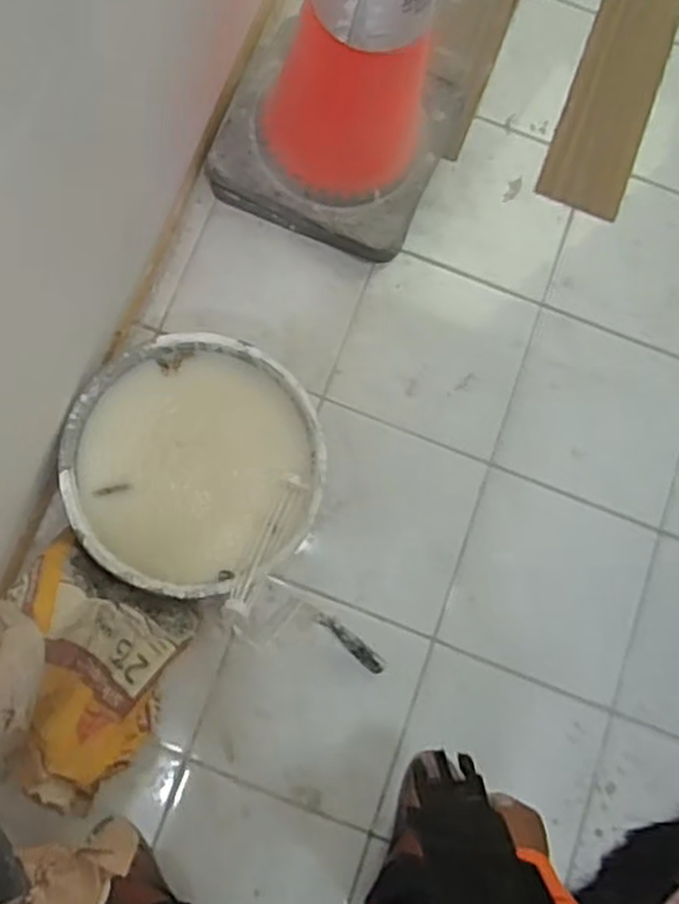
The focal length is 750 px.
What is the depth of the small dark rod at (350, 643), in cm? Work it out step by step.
Edge pixels: (319, 612), (382, 672)
True span ≈ 13.5 cm
Span in pixels = √((382 − 319)² + (672 − 612)²) = 87 px
Depth = focal length × true span ÷ span in pixels = 750 × 13.5 ÷ 87 = 116.4 cm
